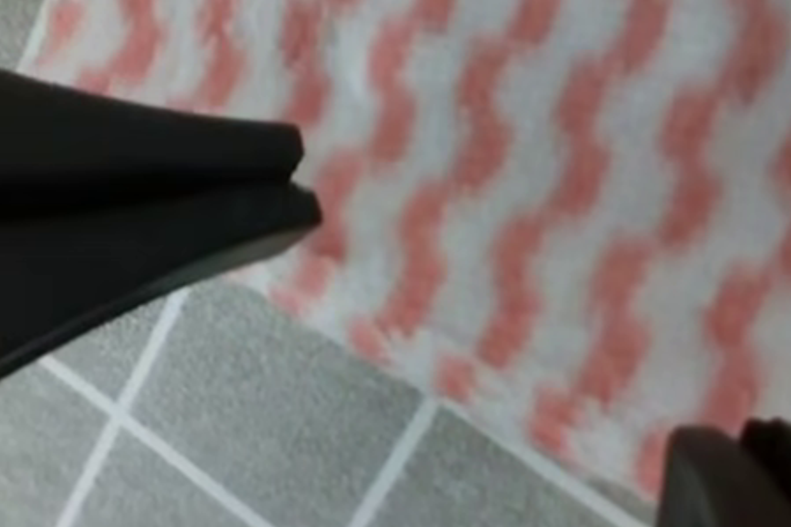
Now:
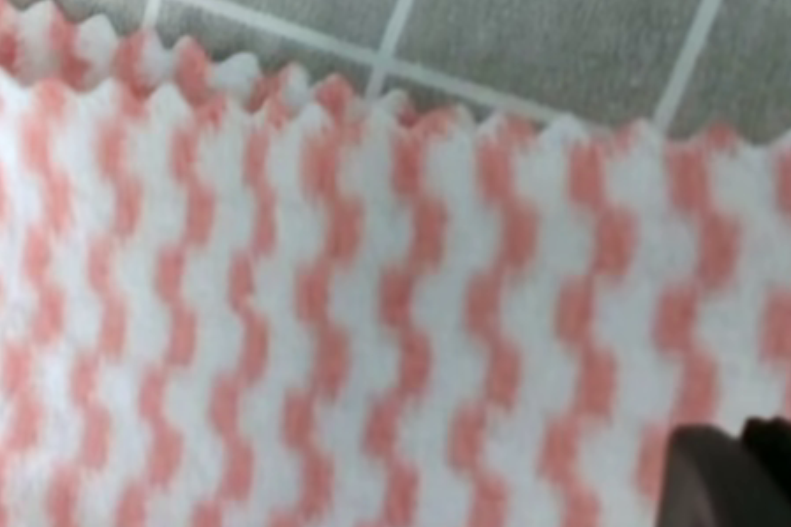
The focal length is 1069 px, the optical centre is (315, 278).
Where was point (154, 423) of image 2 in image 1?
[475, 109]
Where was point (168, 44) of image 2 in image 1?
out of view
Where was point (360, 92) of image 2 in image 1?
out of view
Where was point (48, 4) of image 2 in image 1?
out of view
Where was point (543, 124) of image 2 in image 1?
out of view
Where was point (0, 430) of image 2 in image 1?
[275, 102]
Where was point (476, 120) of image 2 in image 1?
out of view
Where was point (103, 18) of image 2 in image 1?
out of view
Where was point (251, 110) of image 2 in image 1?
out of view
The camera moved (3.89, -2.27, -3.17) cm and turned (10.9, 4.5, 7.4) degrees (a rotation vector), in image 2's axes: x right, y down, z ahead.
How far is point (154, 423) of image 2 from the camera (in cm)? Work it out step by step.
Match in image 1: (475, 109)
Lens distortion: small
Corrected for the turn = (475, 109) rotated by (-10.9, -4.5, -7.4) degrees = (379, 300)
Parallax in x = 379 − 154 = 225 px
Pixels from centre = 379 − 315 = 64 px
Depth = (focal length × move right − pixels from centre × move ahead) / parallax = (1069 × 3.89 − 64 × (-3.17)) / 225 = (4158.41 − (-202.88)) / 225 = 4361.29 / 225 = 19.4 cm
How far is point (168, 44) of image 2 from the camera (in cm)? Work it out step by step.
Match in image 1: out of view, so can't triangulate
Depth ≈ 19.8 cm
